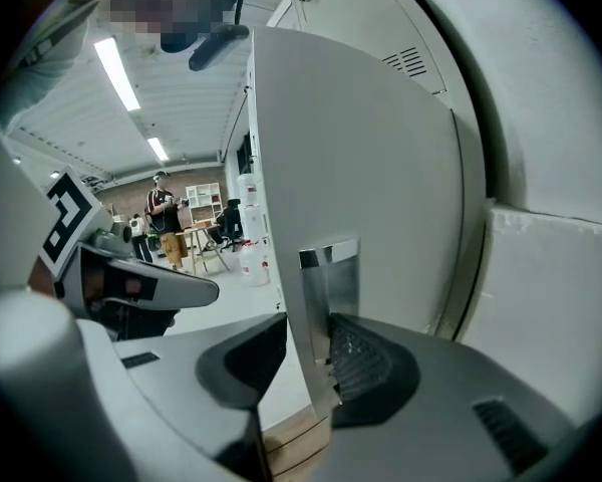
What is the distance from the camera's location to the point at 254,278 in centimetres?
161.0

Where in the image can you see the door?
(365, 178)

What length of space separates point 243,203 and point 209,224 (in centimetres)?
59.1

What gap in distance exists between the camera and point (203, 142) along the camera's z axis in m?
2.98

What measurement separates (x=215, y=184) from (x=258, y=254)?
143.33 inches

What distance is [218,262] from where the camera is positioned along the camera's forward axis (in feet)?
8.84

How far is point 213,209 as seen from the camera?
13.488ft

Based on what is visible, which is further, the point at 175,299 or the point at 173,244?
the point at 173,244

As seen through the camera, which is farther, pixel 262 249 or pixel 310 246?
pixel 262 249

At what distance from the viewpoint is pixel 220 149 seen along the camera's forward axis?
3612 mm

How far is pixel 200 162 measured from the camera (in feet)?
11.74

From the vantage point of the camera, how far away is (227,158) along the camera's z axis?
358.9 centimetres

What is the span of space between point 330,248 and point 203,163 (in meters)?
5.03

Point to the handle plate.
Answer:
(329, 278)

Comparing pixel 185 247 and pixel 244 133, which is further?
pixel 244 133

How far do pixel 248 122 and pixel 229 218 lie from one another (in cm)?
193.5

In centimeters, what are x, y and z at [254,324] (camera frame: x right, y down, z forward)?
(-2.9, 5.2, 8.6)

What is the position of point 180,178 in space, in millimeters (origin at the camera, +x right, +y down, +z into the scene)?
(-3465, -1752, 3503)

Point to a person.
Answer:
(165, 219)

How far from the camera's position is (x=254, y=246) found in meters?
1.60
